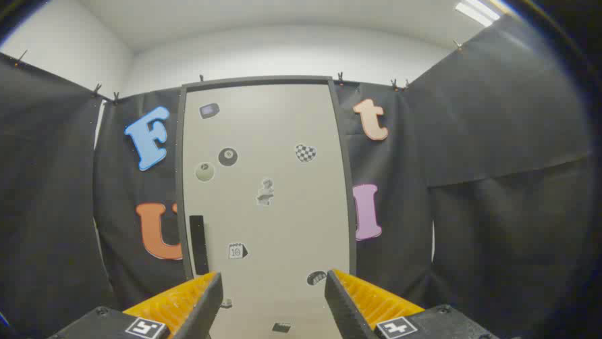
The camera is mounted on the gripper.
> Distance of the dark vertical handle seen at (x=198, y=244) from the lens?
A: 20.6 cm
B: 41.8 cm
B
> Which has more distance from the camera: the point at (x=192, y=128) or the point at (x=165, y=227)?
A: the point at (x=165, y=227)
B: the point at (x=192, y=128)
A
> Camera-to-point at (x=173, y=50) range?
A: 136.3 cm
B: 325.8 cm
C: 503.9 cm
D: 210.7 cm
A
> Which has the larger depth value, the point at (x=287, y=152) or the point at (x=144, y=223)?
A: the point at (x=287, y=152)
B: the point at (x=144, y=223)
B
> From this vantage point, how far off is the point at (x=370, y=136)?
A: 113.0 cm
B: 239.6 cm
A
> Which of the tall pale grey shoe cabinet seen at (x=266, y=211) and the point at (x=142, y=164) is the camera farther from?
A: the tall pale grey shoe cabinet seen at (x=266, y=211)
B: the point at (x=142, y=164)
B
